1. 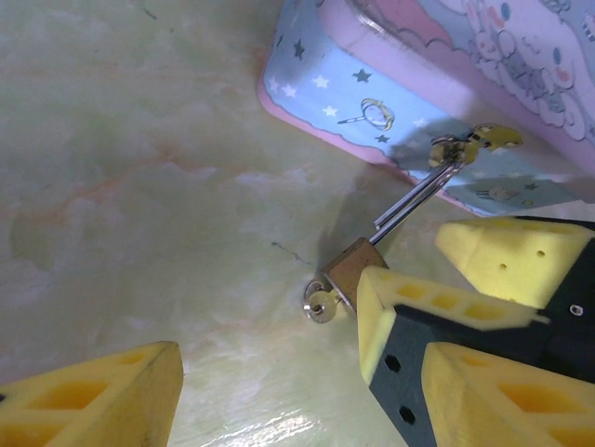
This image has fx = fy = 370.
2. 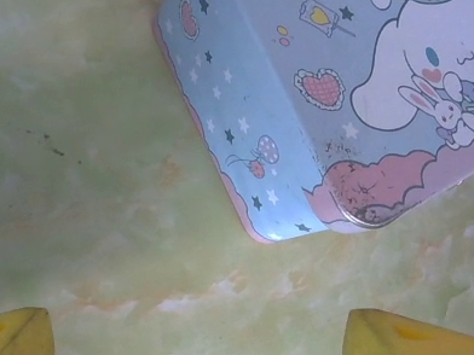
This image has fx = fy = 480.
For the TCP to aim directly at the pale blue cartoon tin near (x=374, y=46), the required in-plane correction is 64 millimetres right and 22 millimetres up.
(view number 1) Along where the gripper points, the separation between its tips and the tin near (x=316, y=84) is 82 millimetres.
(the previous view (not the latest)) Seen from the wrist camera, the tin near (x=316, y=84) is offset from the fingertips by 5 millimetres right.
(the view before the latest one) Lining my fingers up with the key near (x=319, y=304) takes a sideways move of 8 millimetres right.
